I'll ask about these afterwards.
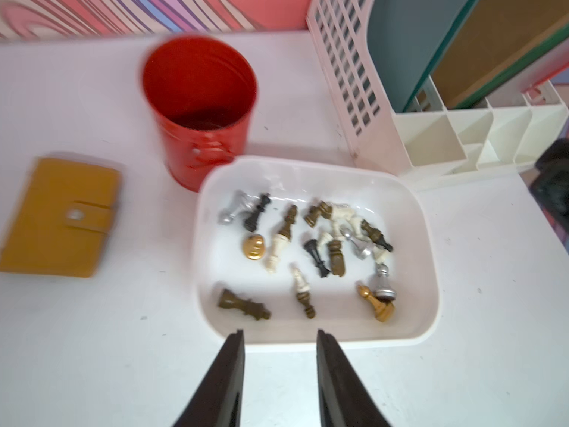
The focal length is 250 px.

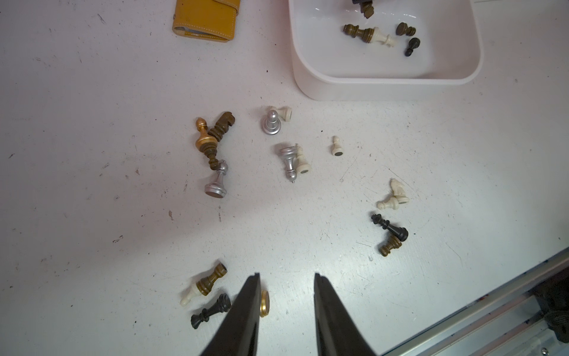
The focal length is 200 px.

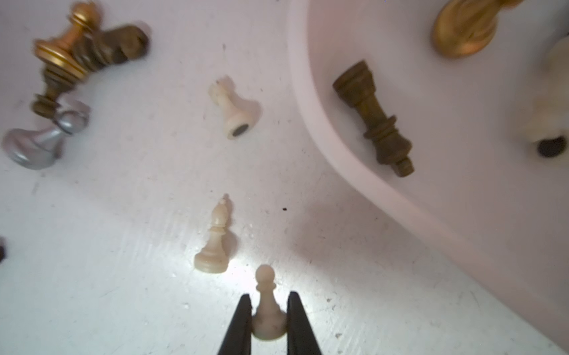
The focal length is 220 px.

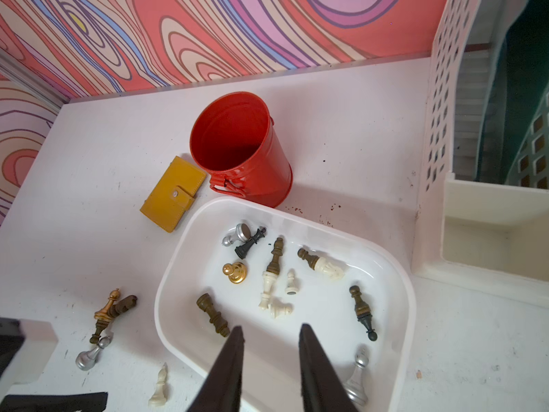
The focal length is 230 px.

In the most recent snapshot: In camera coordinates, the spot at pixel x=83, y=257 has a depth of 40.4 centimeters.
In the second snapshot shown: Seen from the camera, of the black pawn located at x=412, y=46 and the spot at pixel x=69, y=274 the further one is the black pawn located at x=412, y=46.
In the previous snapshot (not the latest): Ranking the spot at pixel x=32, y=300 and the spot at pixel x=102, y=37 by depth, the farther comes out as the spot at pixel x=32, y=300.
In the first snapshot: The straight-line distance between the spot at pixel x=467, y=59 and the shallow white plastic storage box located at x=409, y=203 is 18.7 centimeters.
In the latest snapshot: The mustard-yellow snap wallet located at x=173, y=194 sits 36.9 centimeters from the camera.
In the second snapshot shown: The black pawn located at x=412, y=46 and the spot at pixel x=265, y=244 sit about 34.6 centimeters from each other.
